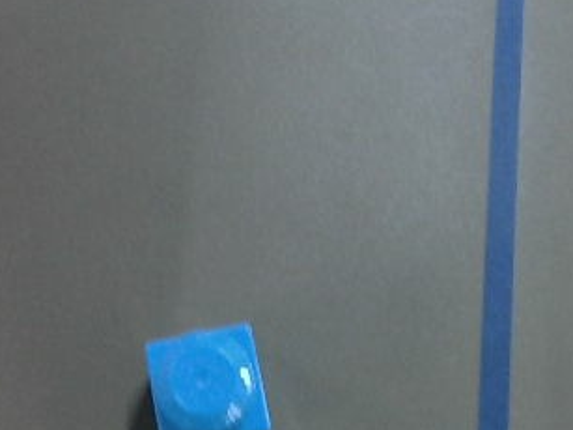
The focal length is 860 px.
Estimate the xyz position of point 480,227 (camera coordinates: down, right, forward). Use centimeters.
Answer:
(0.4, 6.7, 30.0)

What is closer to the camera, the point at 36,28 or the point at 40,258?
the point at 40,258

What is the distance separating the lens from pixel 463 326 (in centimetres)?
28.9

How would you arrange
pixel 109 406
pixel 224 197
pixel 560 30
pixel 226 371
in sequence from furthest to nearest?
pixel 560 30
pixel 224 197
pixel 109 406
pixel 226 371

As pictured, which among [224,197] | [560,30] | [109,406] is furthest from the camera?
[560,30]

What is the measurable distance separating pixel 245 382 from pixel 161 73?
13.2 cm

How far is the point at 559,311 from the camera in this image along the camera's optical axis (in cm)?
29.2

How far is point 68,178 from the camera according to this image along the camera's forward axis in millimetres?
299

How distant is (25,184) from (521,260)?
0.173 meters

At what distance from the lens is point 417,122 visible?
31.1 centimetres

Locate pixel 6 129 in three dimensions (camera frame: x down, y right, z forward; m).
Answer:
(-0.030, -0.099, 0.303)

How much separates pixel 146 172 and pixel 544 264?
0.140 m

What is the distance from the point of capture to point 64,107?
307 mm

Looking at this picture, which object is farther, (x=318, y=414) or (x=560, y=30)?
(x=560, y=30)

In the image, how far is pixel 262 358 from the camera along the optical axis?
283mm

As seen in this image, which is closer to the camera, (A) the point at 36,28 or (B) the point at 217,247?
(B) the point at 217,247

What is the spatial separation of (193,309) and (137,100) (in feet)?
0.259

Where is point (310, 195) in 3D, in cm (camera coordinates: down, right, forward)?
(-0.7, 0.8, 30.1)

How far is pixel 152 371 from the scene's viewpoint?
23.6 centimetres

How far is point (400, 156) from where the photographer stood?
0.307 m

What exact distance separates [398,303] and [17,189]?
0.136m

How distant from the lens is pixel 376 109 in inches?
12.27

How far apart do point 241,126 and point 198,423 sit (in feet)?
0.396
